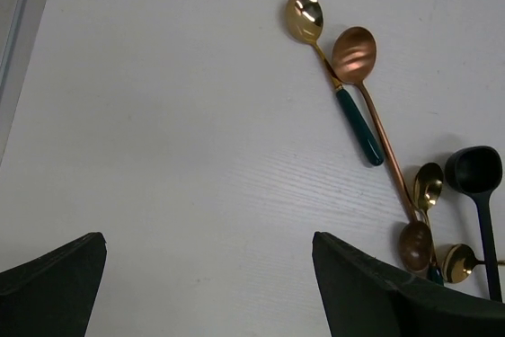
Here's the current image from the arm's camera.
fingers to the gold spoon at pixel [460, 261] how far
It's 0.304 m.
